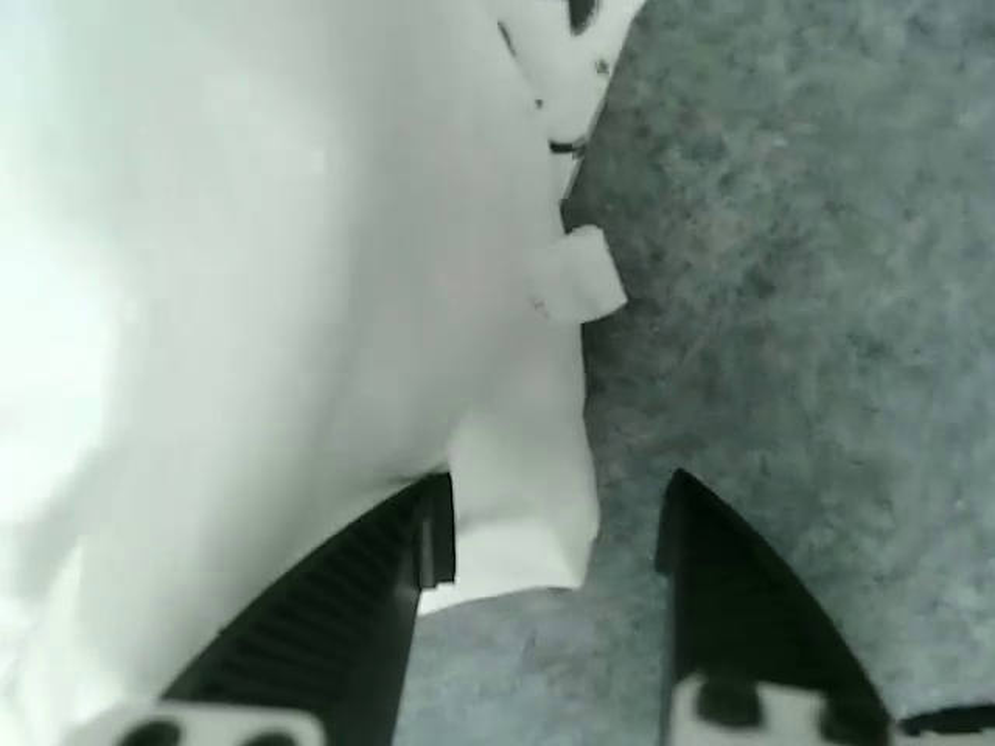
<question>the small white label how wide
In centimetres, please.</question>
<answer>roughly 1.8cm</answer>
